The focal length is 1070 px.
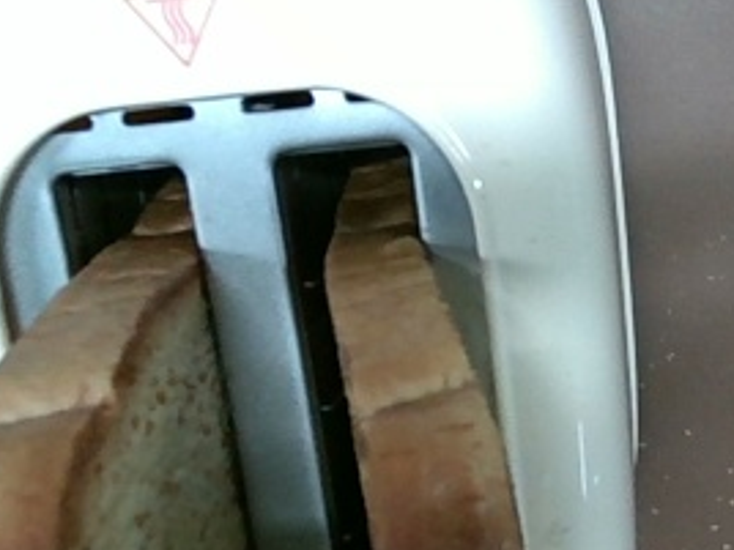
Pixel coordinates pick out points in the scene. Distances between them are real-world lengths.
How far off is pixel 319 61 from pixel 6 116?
5.7 centimetres

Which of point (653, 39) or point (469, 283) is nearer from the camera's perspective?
point (469, 283)

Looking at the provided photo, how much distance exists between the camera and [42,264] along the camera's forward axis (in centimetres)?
21.0

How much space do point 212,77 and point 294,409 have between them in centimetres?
6.4

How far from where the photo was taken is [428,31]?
0.595ft

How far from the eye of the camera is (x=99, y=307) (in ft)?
0.586

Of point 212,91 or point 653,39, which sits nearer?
point 212,91

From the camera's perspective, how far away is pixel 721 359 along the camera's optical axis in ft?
1.125

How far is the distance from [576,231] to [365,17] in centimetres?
5.3

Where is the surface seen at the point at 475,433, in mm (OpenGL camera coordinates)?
(14, -21, -138)

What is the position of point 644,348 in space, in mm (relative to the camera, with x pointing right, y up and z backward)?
(93, -25, -348)

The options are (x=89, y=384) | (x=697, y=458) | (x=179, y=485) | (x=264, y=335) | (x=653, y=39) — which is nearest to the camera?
(x=89, y=384)

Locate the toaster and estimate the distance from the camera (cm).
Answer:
(283, 9), 18.5 cm

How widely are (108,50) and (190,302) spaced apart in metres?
0.046

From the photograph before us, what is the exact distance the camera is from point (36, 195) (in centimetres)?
20.7

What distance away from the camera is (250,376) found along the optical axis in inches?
8.18

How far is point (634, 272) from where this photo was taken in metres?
0.343

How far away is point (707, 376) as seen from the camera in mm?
345
